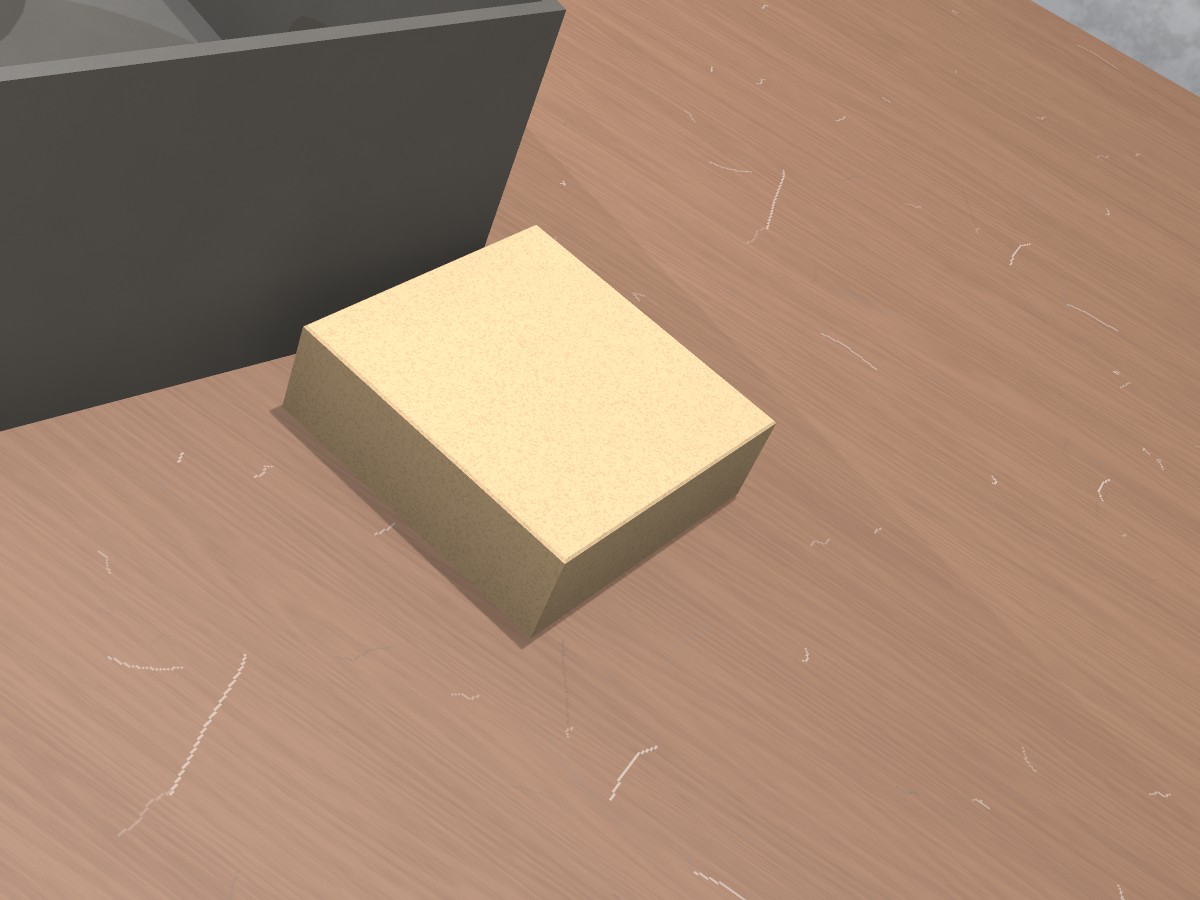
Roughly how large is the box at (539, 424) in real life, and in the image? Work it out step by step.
Actual span ≈ 11.5 cm
Edges: (393, 287), (665, 542)
Span in the image = sqrt((665 - 393)^2 + (542 - 287)^2) = 373 px
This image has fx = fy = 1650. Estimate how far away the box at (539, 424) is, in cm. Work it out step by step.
Depth = focal length * actual span / span in the image = 1650 * 11.5 / 373 = 50.9 cm
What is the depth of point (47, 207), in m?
0.417
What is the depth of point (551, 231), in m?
0.615
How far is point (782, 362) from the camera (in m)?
0.604
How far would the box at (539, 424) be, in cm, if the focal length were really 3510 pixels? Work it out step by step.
Depth = focal length * actual span / span in the image = 3510 * 11.5 / 373 = 108.2 cm
